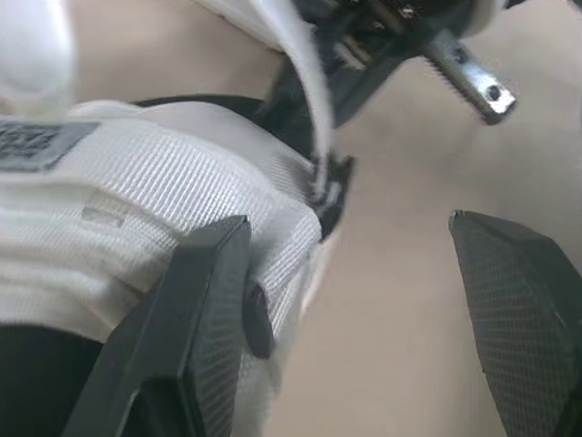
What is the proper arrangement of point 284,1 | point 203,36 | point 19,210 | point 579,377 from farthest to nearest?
point 203,36 > point 284,1 > point 19,210 > point 579,377

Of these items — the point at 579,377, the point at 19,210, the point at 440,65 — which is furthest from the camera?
the point at 440,65

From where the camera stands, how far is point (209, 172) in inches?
4.22

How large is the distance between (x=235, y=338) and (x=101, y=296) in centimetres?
2.6

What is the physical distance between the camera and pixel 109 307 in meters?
0.089

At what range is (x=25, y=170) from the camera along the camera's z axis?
0.088m

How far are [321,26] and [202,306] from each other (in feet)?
0.459

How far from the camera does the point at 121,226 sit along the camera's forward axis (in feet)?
0.302

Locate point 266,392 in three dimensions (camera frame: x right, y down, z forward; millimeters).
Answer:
(-5, 39, 107)

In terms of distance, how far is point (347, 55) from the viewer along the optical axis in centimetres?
17.6

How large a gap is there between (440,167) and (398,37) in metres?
0.097

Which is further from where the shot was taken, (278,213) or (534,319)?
(278,213)

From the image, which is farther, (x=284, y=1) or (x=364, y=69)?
(x=364, y=69)

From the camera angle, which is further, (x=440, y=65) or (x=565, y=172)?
(x=565, y=172)

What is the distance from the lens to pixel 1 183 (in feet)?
0.288

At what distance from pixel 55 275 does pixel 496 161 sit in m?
0.240

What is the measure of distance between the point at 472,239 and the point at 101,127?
82 millimetres

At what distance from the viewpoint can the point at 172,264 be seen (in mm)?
81

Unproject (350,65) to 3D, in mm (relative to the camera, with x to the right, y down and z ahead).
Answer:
(22, -58, 176)

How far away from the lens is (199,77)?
239mm

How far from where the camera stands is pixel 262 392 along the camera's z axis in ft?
0.347

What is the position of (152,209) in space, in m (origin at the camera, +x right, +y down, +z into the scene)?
(-0.027, -0.002, 0.094)

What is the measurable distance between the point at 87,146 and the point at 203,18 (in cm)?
20.3
